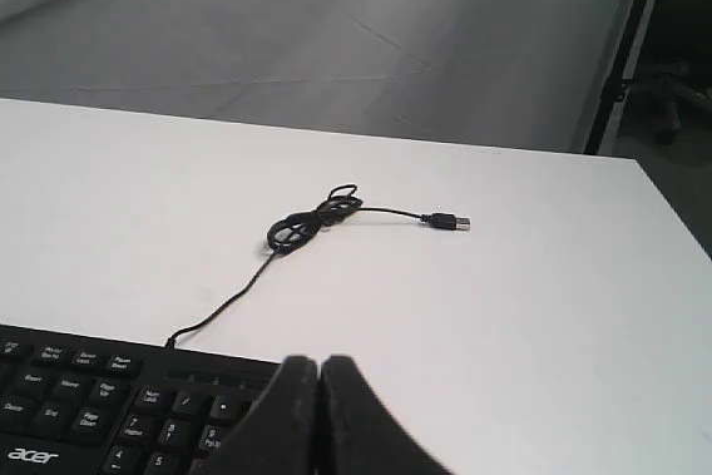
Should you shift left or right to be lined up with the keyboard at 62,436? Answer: left
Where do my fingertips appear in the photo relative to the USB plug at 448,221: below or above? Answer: below
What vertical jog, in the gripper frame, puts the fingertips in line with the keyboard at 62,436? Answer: down 10.9 cm
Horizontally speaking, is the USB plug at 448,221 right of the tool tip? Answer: yes
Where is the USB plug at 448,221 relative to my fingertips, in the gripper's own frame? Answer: right 11.8 cm, then down 7.6 cm, then forward 39.0 cm
